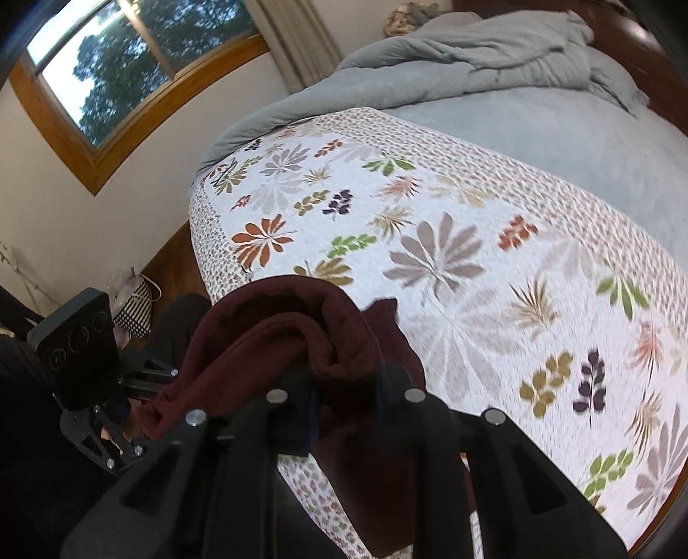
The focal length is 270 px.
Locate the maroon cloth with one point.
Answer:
[291,327]

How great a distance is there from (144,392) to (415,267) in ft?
1.347

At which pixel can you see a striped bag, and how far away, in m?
(134, 314), 1.266 m

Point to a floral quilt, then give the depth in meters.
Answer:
(451, 257), 0.414 meters

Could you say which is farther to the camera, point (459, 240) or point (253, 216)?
point (253, 216)

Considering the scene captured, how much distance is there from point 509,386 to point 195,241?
2.958 ft

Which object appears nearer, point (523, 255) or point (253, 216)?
point (523, 255)

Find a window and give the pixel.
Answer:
[127, 71]

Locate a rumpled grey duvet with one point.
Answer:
(494, 45)

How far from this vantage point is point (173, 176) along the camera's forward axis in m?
1.304

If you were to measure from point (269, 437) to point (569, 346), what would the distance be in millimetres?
385

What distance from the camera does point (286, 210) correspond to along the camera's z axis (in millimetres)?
633

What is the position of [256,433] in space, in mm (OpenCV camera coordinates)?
(-24, 43, 62)

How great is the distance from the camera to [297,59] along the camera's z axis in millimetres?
1138

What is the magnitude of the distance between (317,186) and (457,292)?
448mm

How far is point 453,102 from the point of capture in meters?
0.706

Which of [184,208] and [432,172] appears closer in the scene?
[432,172]

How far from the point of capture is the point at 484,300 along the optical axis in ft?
1.152

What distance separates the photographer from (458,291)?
1.235 ft

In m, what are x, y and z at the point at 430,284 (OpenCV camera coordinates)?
(0.136, 0.007, 0.402)

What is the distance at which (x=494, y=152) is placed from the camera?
526 mm

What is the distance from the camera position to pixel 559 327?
0.277 metres
